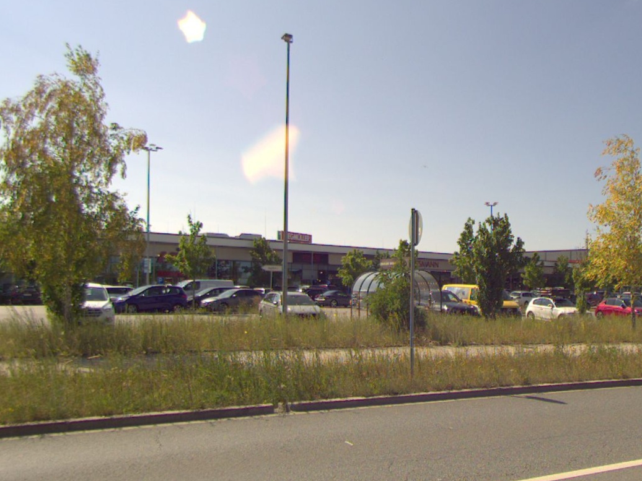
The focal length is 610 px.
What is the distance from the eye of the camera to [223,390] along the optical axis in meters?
8.27

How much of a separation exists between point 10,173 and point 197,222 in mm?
22426

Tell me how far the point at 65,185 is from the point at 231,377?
7624 mm

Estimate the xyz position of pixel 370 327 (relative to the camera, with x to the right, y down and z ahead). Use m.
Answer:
(1.32, 2.17, 15.72)

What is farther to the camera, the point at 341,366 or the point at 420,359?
the point at 420,359

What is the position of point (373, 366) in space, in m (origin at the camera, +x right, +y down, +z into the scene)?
(0.92, 2.08, 10.37)

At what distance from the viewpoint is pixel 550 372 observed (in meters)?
9.81

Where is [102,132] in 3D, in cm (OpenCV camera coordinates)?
(-479, -227, 1455)

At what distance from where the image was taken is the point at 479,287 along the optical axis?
25322 mm

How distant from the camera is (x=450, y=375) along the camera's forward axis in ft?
30.7

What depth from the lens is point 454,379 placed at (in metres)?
9.17

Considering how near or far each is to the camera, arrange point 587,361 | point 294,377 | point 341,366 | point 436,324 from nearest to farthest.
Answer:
point 294,377, point 341,366, point 587,361, point 436,324

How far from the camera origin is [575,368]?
10.4 metres

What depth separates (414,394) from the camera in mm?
8462

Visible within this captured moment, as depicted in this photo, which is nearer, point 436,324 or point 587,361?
point 587,361

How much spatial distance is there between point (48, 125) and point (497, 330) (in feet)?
39.8

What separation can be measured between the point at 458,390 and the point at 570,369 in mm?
2552

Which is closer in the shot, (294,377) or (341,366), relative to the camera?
(294,377)

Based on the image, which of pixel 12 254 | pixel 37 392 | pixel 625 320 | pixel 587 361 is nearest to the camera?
pixel 37 392

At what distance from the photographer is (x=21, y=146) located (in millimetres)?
14052

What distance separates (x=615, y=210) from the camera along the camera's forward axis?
70.7 ft

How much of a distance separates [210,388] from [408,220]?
4.43m

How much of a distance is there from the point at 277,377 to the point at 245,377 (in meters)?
0.58
